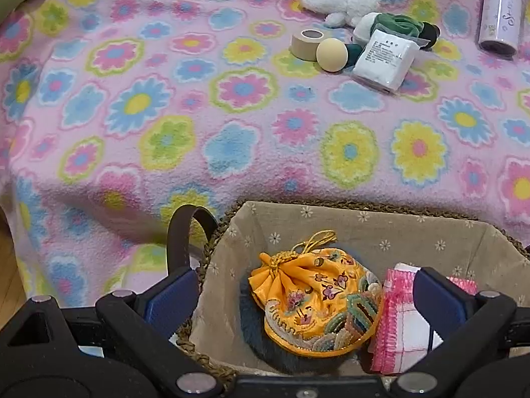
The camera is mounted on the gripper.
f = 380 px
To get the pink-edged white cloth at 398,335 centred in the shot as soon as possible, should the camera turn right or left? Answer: right
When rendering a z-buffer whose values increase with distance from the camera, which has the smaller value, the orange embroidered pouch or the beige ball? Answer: the orange embroidered pouch
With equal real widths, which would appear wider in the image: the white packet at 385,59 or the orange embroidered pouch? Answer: the orange embroidered pouch
